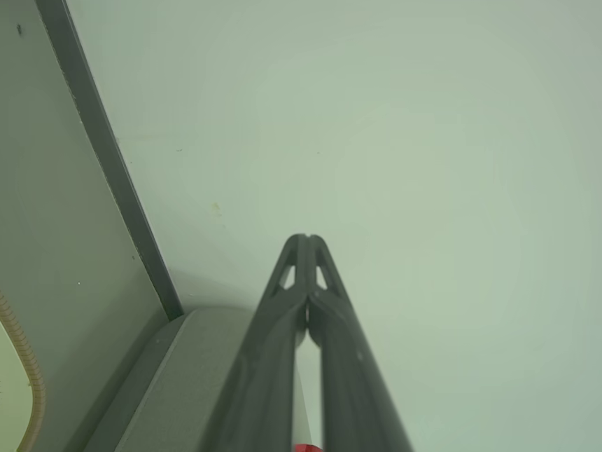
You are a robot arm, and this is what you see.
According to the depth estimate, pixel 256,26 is 53.3 centimeters from the camera.
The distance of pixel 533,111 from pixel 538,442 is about 93.3 centimeters.
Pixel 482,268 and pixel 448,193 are 18.6 centimeters apart.
